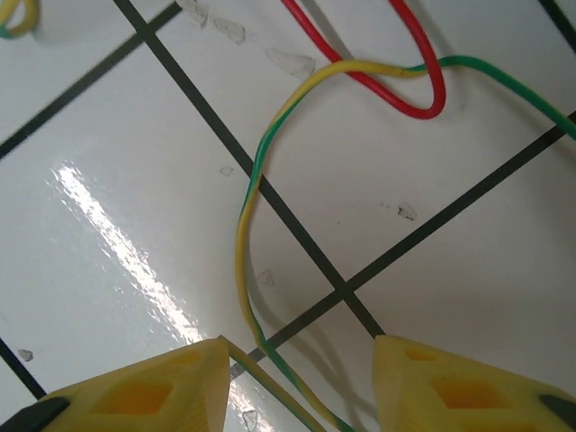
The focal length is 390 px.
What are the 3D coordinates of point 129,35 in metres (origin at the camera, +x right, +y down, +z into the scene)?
(-0.048, -0.055, 0.117)

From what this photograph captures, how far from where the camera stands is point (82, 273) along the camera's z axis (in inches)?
4.86

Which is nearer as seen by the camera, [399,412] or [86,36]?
[399,412]

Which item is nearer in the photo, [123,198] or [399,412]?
[399,412]

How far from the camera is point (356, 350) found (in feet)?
0.403

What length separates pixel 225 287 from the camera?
0.122 metres

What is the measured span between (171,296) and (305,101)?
7.3 centimetres

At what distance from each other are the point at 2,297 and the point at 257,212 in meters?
0.087

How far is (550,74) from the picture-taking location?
11.4cm

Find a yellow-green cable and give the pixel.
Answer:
[244,222]

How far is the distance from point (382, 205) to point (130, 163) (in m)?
0.079

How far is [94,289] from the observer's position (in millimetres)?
124

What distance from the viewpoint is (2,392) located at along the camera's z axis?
0.417 feet

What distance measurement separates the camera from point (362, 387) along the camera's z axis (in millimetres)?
124

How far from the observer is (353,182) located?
11.9 cm

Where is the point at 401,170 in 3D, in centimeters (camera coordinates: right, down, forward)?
(3.5, -1.4, 11.8)

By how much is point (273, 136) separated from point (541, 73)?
82mm
